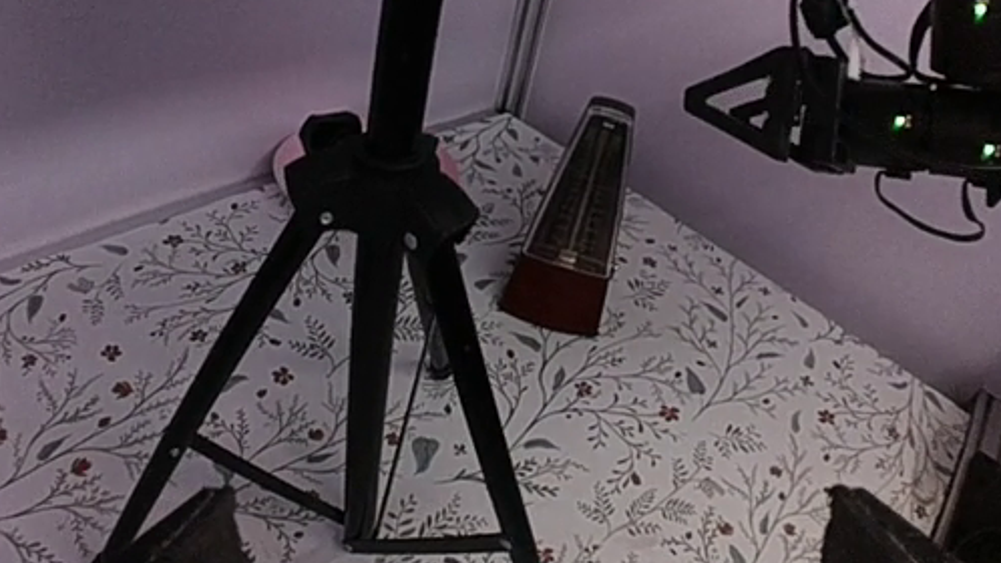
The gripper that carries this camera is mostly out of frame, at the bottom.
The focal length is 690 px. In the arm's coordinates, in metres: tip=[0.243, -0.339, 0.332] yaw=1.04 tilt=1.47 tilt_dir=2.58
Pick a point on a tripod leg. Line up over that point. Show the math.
Tripod leg: pixel (453, 314)
Where the gripper would land: below the image
Offset right in the image ≈ -0.010 m
Offset up in the image ≈ 0.128 m
Image right, in the arm's axes = (cos(yaw), sin(yaw)) = (cos(1.04), sin(1.04)) = (0.506, 0.862)
Image up, in the arm's axes = (-sin(yaw), cos(yaw)) = (-0.862, 0.506)
Move = offset right * image right + offset up * image up = -0.010 * (0.506, 0.862) + 0.128 * (-0.862, 0.506) = (-0.115, 0.056) m
New position = tip + move = (0.243, -0.339) + (-0.115, 0.056) = (0.128, -0.283) m
Length of the move = sqrt((-0.115)^2 + 0.056^2) = 0.128 m
Already lined up (within 0.02 m)? 0.128 >= 0.02, so no
